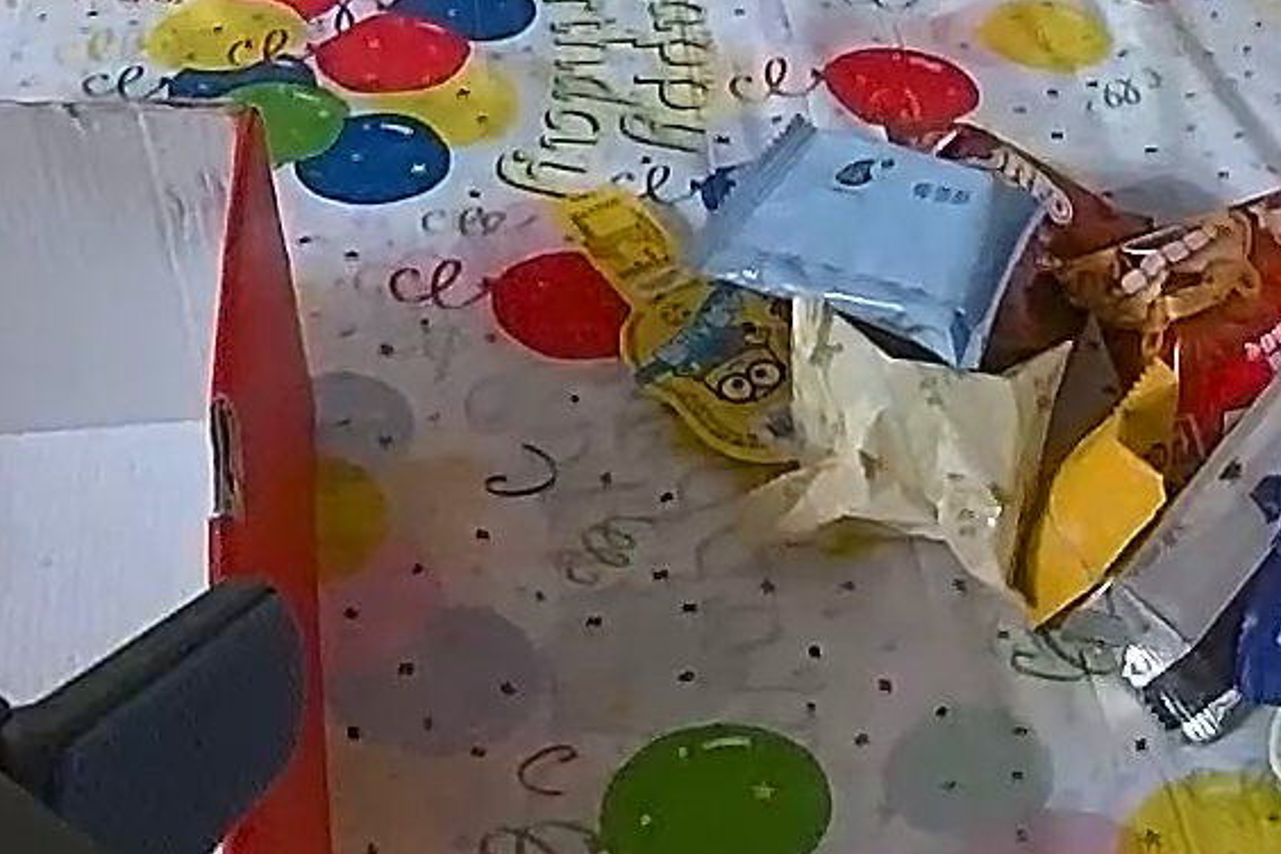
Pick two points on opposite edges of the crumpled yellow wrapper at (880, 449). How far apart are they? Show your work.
Real span ≈ 6.1 cm
Edges: (795, 434), (1039, 478)
Span in the image = √((1039 - 795)² + (478 - 434)²) = 248 px
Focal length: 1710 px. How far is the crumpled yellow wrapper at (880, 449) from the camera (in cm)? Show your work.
Distance from the camera = focal length × real span / span in the image = 1710 × 6.1 / 248 = 42.1 cm
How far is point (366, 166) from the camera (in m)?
0.52
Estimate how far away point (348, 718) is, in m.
0.37
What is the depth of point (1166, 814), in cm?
37.2
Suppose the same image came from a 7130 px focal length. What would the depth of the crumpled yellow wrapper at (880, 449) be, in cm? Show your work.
Distance from the camera = focal length × real span / span in the image = 7130 × 6.1 / 248 = 175.4 cm
